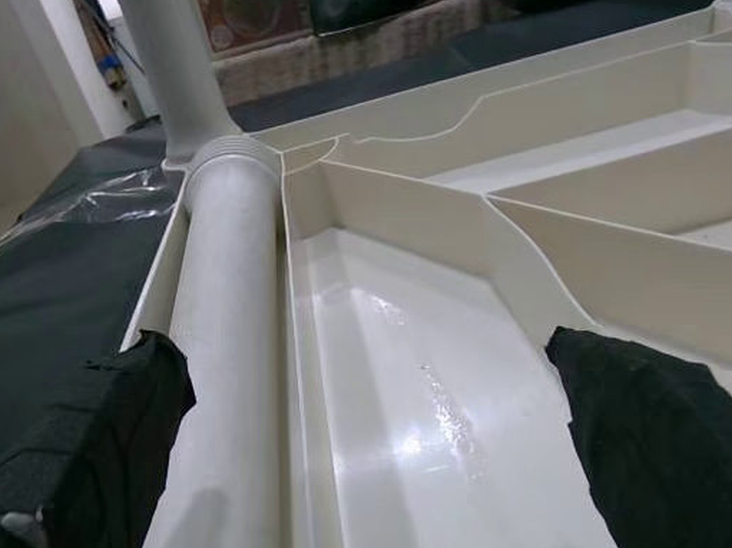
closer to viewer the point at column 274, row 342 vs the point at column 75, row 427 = the point at column 75, row 427
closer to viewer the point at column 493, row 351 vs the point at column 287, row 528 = the point at column 287, row 528
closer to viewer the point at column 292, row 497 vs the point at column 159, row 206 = the point at column 292, row 497
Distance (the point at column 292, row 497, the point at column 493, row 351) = 8.2 cm
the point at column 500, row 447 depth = 15.8 cm
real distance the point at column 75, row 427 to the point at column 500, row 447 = 12.0 cm
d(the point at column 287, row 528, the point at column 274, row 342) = 6.4 cm
